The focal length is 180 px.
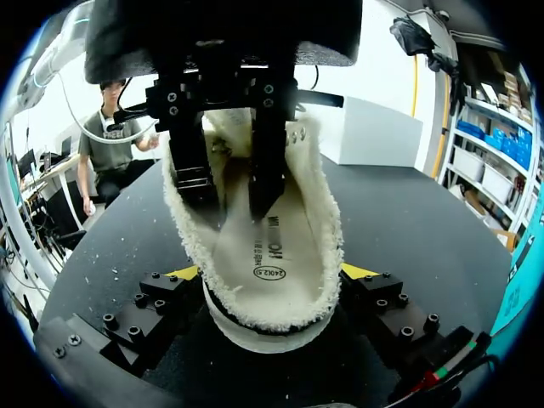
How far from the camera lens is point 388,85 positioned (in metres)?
1.145

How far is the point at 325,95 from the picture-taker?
9.2cm

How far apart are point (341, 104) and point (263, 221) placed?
98 mm

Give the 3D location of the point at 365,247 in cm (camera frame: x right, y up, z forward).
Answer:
(8.5, -4.2, 14.7)

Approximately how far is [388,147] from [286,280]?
406 millimetres

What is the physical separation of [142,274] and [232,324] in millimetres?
99

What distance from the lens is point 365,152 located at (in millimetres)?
341

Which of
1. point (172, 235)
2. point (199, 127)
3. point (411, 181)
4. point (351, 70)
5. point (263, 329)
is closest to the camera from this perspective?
point (263, 329)

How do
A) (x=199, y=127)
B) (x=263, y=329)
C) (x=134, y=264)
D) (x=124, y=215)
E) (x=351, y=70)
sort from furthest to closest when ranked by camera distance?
(x=351, y=70) > (x=124, y=215) > (x=134, y=264) > (x=199, y=127) > (x=263, y=329)

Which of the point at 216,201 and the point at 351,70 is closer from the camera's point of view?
the point at 216,201

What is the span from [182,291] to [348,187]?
0.825 ft

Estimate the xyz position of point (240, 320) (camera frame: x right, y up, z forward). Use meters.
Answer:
(-0.014, -0.049, 0.062)

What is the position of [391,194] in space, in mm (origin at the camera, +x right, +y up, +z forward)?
(190, 13, 243)

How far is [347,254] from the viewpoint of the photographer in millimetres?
140

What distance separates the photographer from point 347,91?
47.43 inches

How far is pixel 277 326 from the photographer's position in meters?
0.061

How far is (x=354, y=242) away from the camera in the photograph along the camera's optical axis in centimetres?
15.3

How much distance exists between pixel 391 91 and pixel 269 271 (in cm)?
189.4

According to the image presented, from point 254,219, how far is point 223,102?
0.085 meters

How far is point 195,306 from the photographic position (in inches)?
3.02

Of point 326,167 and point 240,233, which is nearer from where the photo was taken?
point 240,233

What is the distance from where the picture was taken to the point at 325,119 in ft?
1.183

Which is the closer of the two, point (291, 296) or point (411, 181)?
point (291, 296)
